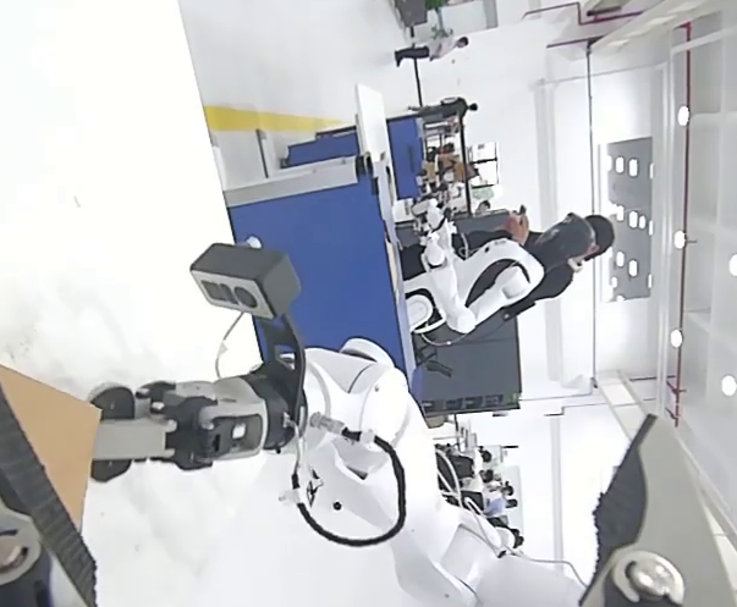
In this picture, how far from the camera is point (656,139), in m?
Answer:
7.658 m.
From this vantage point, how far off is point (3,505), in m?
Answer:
0.073 m.
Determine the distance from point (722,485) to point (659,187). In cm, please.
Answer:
386.2 cm.
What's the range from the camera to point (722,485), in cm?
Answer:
740.9 cm.
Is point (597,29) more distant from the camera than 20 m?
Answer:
Nope.
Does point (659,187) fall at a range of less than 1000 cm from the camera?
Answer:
Yep.
